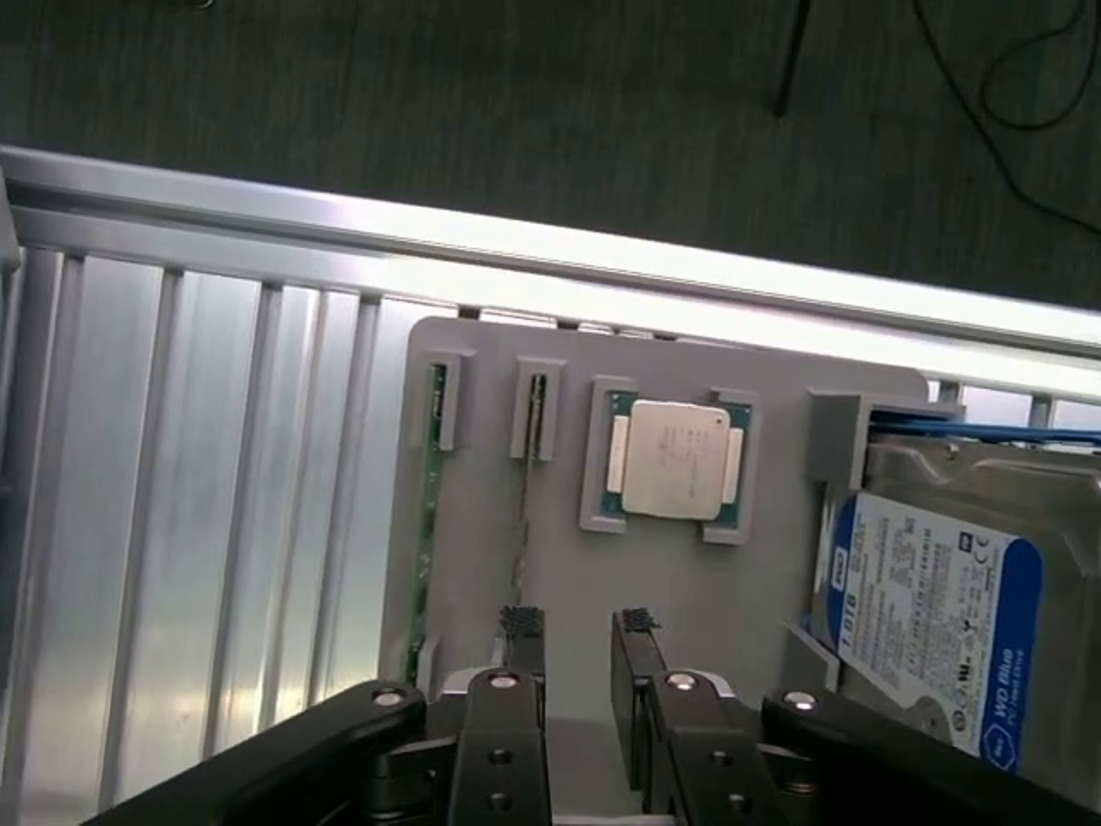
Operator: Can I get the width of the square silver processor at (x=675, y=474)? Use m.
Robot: About 0.037m, judging by the image.
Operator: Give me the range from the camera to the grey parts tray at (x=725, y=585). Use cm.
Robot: It's roughly 26.9cm from the lens.
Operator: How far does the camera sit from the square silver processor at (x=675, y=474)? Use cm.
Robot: I'd say 25.4cm.
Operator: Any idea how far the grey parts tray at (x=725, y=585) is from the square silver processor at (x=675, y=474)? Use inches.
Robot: Best guess: 2.1in.
